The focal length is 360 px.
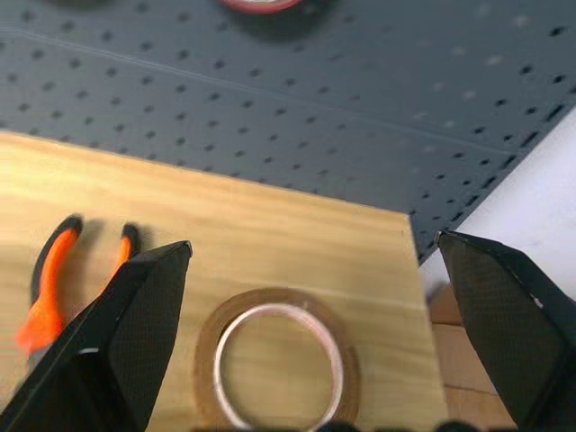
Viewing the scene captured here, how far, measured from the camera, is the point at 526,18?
0.656 feet

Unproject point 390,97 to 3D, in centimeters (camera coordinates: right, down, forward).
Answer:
(7.4, -8.3, 24.6)

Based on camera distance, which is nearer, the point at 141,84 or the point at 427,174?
the point at 141,84

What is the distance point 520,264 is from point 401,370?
0.198m

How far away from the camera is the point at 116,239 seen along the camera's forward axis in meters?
0.263

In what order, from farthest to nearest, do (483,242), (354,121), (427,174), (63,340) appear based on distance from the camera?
(427,174) > (354,121) > (483,242) > (63,340)

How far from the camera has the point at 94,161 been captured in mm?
305

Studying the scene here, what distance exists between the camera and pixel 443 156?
0.932ft

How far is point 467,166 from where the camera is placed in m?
0.292

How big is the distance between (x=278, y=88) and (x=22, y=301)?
0.216 m

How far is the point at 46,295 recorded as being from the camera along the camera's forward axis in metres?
0.216

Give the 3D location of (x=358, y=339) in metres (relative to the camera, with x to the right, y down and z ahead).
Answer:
(0.054, 0.089, 0.254)

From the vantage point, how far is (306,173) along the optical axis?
1.014 ft

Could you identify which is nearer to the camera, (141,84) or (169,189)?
(141,84)

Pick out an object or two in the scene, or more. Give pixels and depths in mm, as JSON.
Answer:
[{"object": "pliers", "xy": [49, 288], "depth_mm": 219}, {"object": "tape", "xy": [274, 299], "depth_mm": 260}]

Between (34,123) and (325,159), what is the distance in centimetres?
24.1

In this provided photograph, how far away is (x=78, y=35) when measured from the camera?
226 mm

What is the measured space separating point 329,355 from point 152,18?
245mm
